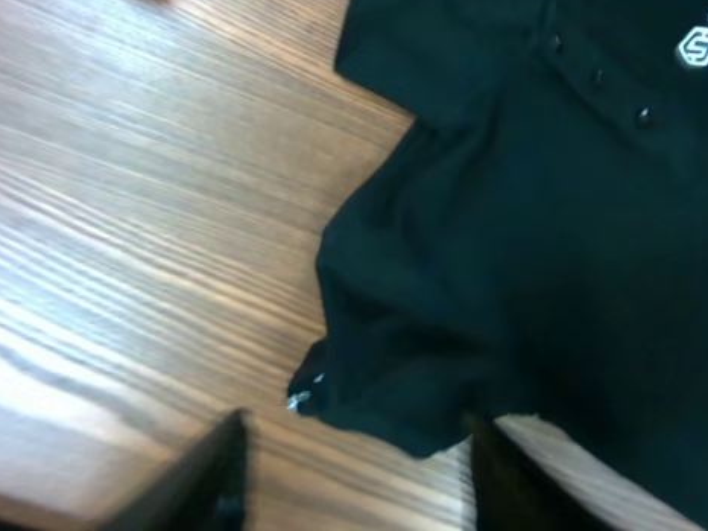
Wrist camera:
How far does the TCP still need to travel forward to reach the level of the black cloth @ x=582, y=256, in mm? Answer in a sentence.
Only counting the approach direction, the black cloth @ x=582, y=256 is forward of the fingertip plane by 224 mm.

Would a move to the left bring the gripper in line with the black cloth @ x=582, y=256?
No

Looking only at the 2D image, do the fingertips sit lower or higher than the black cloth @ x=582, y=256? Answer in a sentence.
The fingertips are lower in the 2D image.

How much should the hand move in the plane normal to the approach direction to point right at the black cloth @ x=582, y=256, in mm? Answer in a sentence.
In the gripper's own frame, pointing the fingers straight at the black cloth @ x=582, y=256 calls for a shift of 147 mm to the right and 71 mm down.

